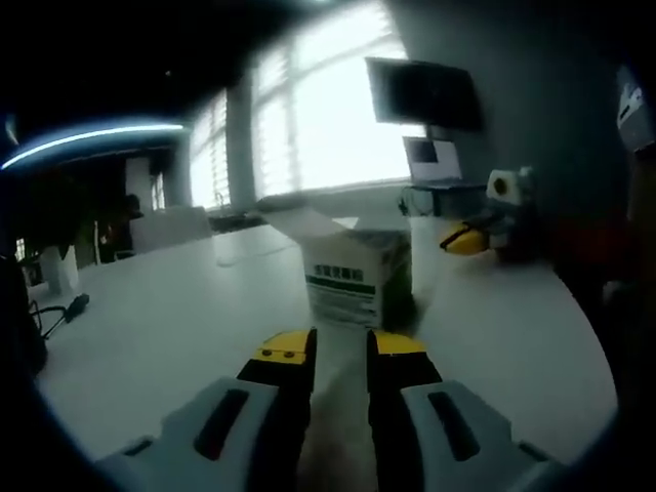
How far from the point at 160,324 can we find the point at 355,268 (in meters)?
0.270

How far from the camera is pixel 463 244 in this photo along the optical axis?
26.8cm

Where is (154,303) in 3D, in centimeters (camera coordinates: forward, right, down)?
(27.5, -32.5, 11.5)

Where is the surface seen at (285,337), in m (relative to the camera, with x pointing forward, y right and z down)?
(0.098, -0.024, 0.049)

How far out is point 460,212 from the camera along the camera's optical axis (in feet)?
3.151

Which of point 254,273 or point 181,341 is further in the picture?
point 254,273

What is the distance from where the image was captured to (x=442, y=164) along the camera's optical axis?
0.946m

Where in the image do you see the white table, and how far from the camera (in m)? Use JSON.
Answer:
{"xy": [174, 328], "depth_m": 0.199}

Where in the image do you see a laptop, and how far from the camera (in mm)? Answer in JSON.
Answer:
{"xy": [436, 162], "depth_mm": 934}

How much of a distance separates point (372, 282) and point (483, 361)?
0.110 metres

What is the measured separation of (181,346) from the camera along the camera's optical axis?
16.3 cm

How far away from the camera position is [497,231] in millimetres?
259

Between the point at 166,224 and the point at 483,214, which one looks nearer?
the point at 483,214

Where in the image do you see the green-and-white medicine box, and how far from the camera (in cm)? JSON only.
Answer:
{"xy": [360, 272], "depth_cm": 17.2}

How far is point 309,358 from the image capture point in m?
0.085

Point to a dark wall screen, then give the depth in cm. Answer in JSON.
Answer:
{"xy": [425, 94], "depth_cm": 83.3}

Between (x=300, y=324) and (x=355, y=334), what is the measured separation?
2.42 inches

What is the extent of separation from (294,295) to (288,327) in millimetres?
86

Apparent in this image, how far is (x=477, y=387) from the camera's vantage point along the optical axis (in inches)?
3.46

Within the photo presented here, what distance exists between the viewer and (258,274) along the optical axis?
16.60 inches

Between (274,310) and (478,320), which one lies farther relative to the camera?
(274,310)
